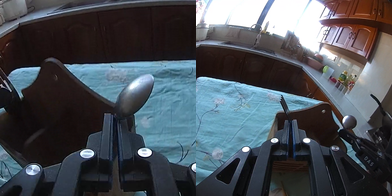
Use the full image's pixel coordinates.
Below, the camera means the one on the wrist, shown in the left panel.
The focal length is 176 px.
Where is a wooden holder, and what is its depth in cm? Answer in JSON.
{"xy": [54, 103], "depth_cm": 16.2}
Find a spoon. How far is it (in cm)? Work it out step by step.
Pixel: (135, 94)
Endpoints: (115, 115), (153, 77)
Size in the image = sqrt((153 - 115)**2 + (115 - 77)**2) = 54 px
Physical size ~ 3.7 cm
Depth = focal length * physical size / size in the image = 176 * 3.7 / 54 = 12.1 cm
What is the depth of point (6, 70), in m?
1.186
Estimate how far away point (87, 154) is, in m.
0.078
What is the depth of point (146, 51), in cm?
120.2
